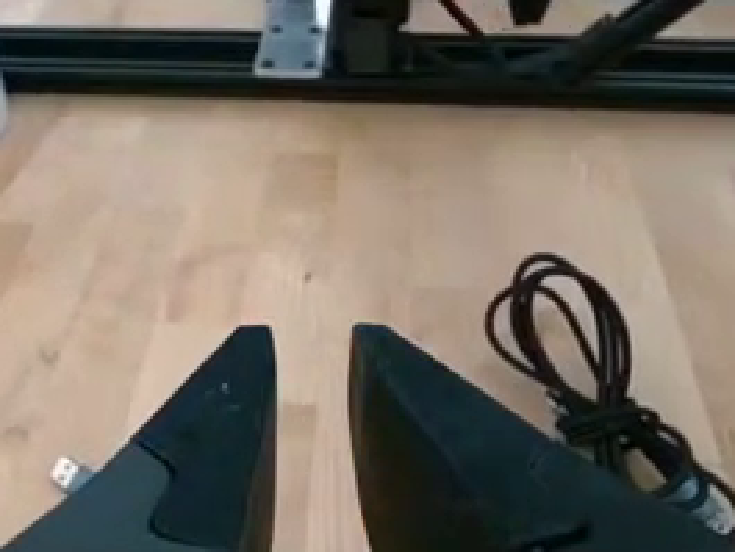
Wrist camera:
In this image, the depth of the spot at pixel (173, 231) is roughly 560 mm.
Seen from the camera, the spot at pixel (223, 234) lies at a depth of 560 mm.
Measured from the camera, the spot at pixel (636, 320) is 522 mm away.
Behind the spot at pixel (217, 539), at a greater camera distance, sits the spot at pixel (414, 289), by 471 mm.
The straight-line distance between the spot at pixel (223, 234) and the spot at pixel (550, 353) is 206 mm.
